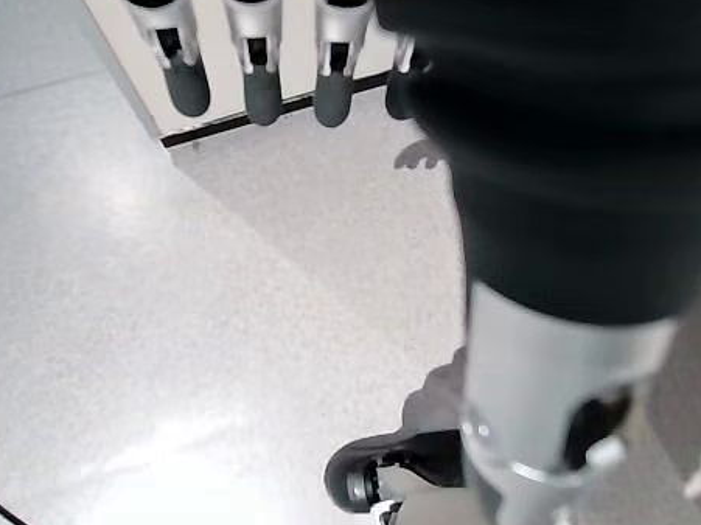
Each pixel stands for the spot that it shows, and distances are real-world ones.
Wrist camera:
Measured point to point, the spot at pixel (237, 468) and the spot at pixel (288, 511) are 61 mm apart.
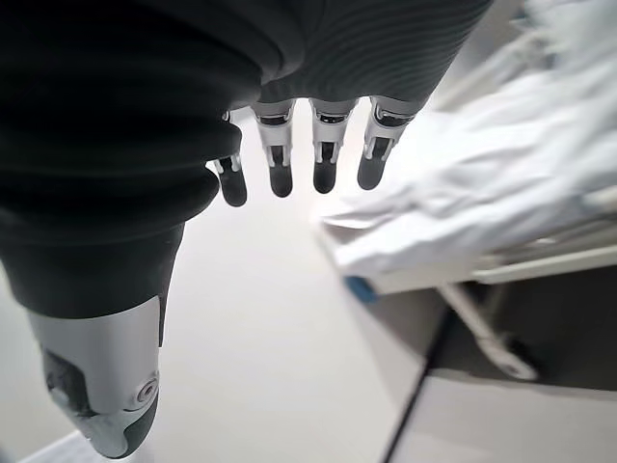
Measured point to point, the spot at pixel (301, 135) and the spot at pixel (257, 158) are 217 mm apart.
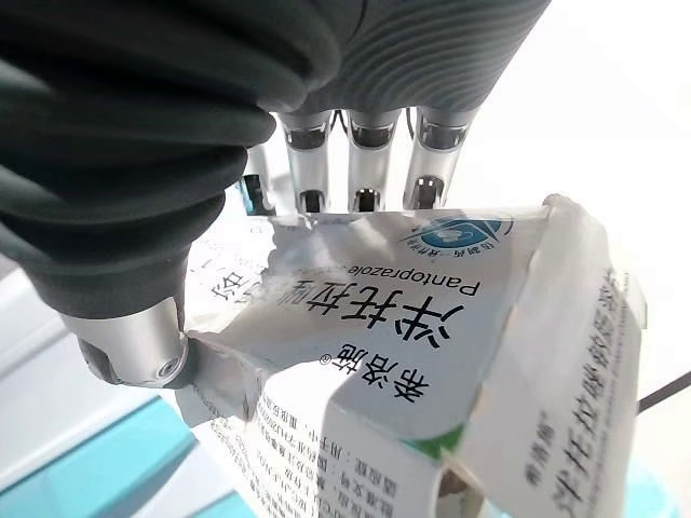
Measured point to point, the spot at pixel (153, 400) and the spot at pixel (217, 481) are 73 mm apart.
